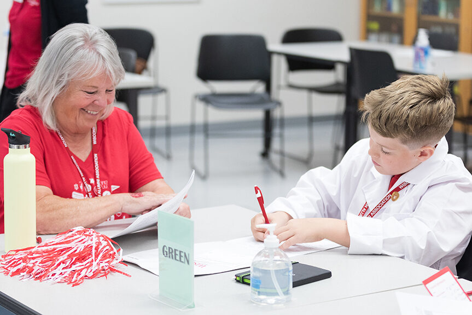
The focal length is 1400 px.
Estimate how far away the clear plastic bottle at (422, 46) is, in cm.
661.5
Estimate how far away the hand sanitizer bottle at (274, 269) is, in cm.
292.9
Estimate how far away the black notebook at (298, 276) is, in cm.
307.1
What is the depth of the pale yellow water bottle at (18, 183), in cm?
316.3
